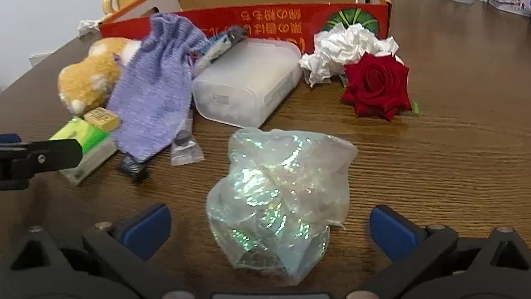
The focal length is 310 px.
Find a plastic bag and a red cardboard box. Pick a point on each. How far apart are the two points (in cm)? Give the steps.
Plastic bag: pixel (272, 212), depth ≈ 13.4 cm
Red cardboard box: pixel (288, 4), depth ≈ 28.4 cm
Gap across the image ≈ 15.8 cm
Depth gap = 28.4 - 13.4 = 15.0 cm
Distance = sqrt(gap across the image^2 + depth gap^2) = sqrt(15.8^2 + 15.0^2) = 21.8 cm
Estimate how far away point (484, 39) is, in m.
0.388
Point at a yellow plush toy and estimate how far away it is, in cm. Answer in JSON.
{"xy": [87, 82], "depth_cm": 26.3}
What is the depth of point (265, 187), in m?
0.136
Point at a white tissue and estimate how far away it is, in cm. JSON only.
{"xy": [342, 46], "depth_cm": 26.2}
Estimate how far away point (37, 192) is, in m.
0.207
